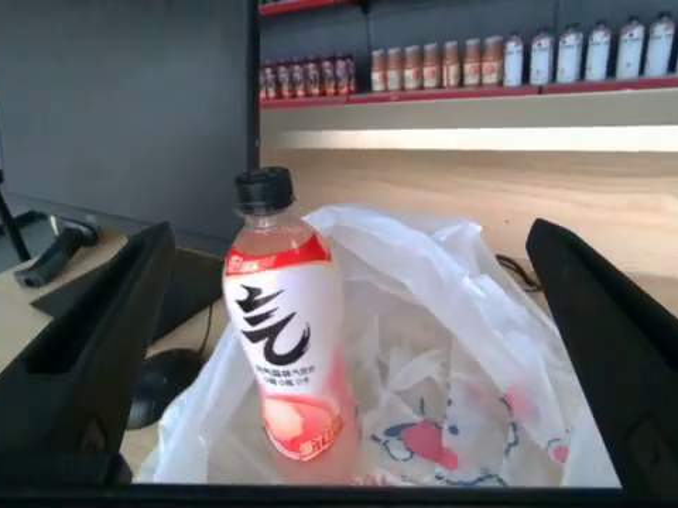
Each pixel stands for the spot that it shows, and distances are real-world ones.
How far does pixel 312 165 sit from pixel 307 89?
1.517m

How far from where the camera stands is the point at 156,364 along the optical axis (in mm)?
392

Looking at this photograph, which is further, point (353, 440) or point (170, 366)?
point (170, 366)

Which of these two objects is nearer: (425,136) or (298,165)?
(425,136)

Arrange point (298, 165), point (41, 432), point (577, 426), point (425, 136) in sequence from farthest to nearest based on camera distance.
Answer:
point (298, 165) → point (425, 136) → point (577, 426) → point (41, 432)

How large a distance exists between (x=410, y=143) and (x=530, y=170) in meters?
0.114

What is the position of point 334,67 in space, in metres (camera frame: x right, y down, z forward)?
(-0.021, -0.733, 1.805)

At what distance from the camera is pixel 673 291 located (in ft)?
1.279

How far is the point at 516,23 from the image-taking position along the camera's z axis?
1713 mm

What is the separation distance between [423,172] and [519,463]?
0.267 meters

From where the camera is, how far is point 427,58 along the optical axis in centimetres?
170.6

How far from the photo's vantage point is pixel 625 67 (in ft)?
4.922

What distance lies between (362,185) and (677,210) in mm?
265

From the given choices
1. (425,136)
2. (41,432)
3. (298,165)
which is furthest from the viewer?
(298,165)

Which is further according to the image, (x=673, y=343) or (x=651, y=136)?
(x=651, y=136)

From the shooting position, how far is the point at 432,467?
0.898 feet

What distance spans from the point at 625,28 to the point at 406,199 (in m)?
1.446

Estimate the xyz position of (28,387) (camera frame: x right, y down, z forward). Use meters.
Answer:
(-0.047, 0.020, 0.068)

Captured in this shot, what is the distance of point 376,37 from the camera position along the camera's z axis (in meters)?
1.951

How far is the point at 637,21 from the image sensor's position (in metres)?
1.555

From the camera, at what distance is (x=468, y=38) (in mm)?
1804

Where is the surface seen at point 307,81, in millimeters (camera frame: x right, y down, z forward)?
(-131, -706, 1877)

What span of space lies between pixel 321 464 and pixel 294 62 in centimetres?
184.9
